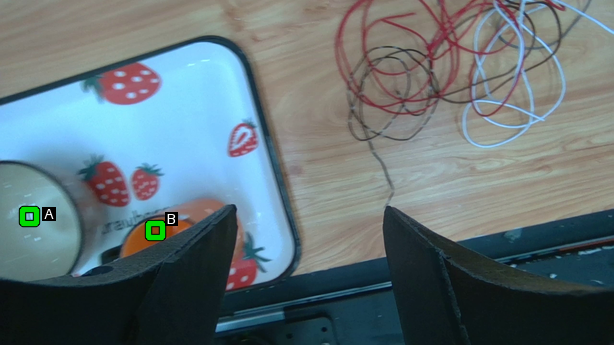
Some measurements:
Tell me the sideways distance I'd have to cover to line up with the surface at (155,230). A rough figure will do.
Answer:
128 millimetres to the left
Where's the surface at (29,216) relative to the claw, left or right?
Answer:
left
